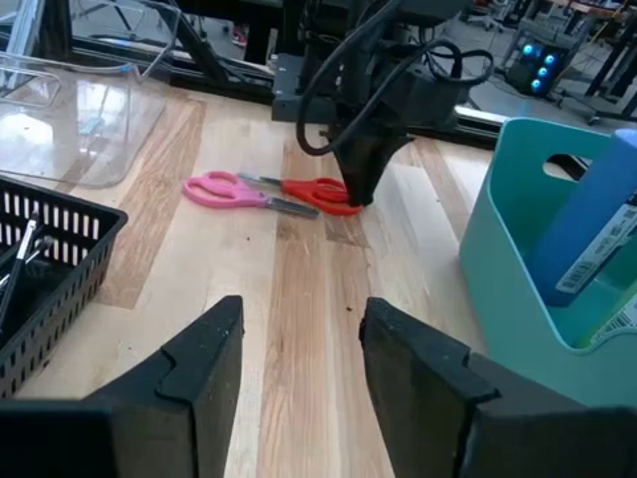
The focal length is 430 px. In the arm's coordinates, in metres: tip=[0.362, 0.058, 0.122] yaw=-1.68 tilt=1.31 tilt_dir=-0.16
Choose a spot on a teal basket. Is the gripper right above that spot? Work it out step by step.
Teal basket: at (624, 372)
Spot straight below the gripper: below the picture
Gap right in the picture ≈ 0.149 m
Gap up in the picture ≈ 0.032 m
Picture right, in the arm's axes = (cos(yaw), sin(yaw)) = (cos(-1.68), sin(-1.68)) = (-0.109, -0.994)
Picture up, in the arm's axes = (-sin(yaw), cos(yaw)) = (0.994, -0.109)
Move = gap right × picture right + gap up × picture up = 0.149 × (-0.109, -0.994) + 0.032 × (0.994, -0.109) = (0.016, -0.152) m
Target = tip + move = (0.362, 0.058) + (0.016, -0.152) = (0.378, -0.094) m
Distance to move = √(0.016² + (-0.152)²) = 0.153 m
Lined up (within 0.02 m)? 0.153 ≥ 0.02, so no
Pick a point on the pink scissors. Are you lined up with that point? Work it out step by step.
Pink scissors: at (216, 190)
Spot straight below the gripper: below the picture
Gap right in the picture ≈ -0.030 m
Gap up in the picture ≈ 0.271 m
Picture right, in the arm's axes = (cos(yaw), sin(yaw)) = (cos(-1.68), sin(-1.68)) = (-0.109, -0.994)
Picture up, in the arm's axes = (-sin(yaw), cos(yaw)) = (0.994, -0.109)
Move = gap right × picture right + gap up × picture up = -0.030 × (-0.109, -0.994) + 0.271 × (0.994, -0.109) = (0.273, 0.000) m
Target = tip + move = (0.362, 0.058) + (0.273, 0.000) = (0.635, 0.058) m
Distance to move = √(0.273² + 0.000²) = 0.273 m
Lined up (within 0.02 m)? 0.273 ≥ 0.02, so no
